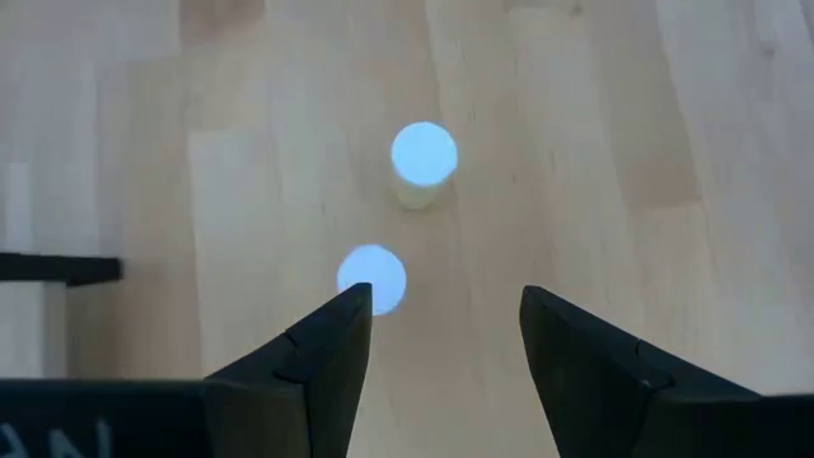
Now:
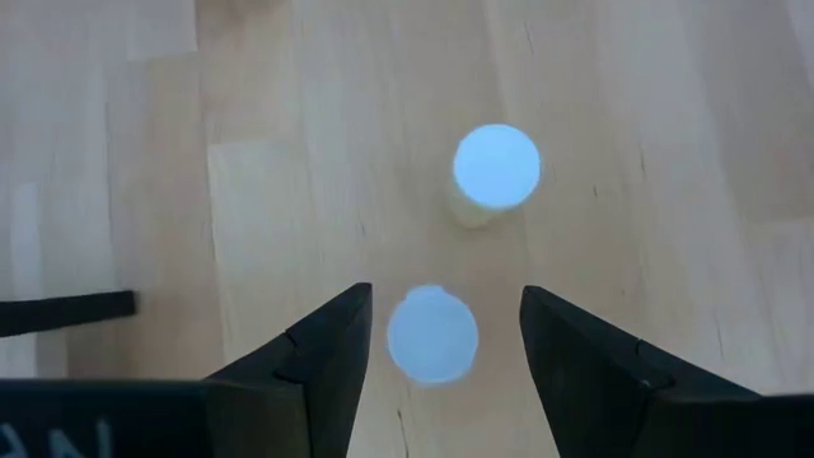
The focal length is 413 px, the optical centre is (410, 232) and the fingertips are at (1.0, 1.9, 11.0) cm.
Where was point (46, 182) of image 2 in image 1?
[38, 163]
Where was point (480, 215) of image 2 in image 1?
[418, 198]
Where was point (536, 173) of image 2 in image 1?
[453, 161]
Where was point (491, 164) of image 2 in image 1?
[418, 152]
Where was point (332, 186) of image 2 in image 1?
[295, 172]
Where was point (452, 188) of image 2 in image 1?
[392, 174]
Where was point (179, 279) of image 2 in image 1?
[161, 249]
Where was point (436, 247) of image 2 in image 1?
[383, 224]
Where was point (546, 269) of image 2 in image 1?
[473, 243]
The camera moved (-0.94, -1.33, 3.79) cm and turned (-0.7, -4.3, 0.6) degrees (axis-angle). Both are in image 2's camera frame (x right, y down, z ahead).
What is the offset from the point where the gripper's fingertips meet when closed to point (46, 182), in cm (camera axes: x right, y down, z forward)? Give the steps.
Same point in image 1: (38, 163)
Lens distortion: small
Corrected for the turn = (38, 163) rotated by (0.7, 4.3, -0.6) degrees = (89, 166)
Parallax in x = 89 − 46 = 43 px
Pixels from centre = 89 − 410 = -321 px
Depth = (focal length × move right − pixels from centre × move ahead) ÷ parallax = (413 × (-0.94) − (-321) × 3.79) ÷ 43 = (-388.22 − (-1216.59)) ÷ 43 = 828.37 ÷ 43 = 19.3 cm
Right of the camera ≈ -17.2 cm
Down from the camera ≈ -2.4 cm
From the fingertips = (right, down, depth) − fingertips = (-17.2, -2.4, 19.3) − (1.0, 1.9, 11.0) = (-18.2, -4.3, 8.3) cm
Is that point where the fingertips would close? no
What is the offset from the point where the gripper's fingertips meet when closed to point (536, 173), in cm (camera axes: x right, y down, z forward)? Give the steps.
Same point in image 1: (453, 161)
Lens distortion: small
Corrected for the turn = (453, 161) rotated by (0.7, 4.3, -0.6) degrees = (484, 154)
Parallax in x = 484 − 536 = -52 px
Pixels from centre = 484 − 410 = 74 px
Depth = (focal length × move right − pixels from centre × move ahead) ÷ parallax = (413 × (-0.94) − 74 × 3.79) ÷ (-52) = (-388.22 − 280.46) ÷ (-52) = -668.68 ÷ (-52) = 12.9 cm
Right of the camera = (x − centre x) × depth ÷ focal length = (536 − 410) × 12.9 ÷ 413 = 3.9 cm
Down from the camera = (y − centre y) × depth ÷ focal length = (173 − 232) × 12.9 ÷ 413 = -1.8 cm
From the fingertips = (right, down, depth) − fingertips = (3.9, -1.8, 12.9) − (1.0, 1.9, 11.0) = (2.9, -3.7, 1.9) cm
Is that point where the fingertips would close? no
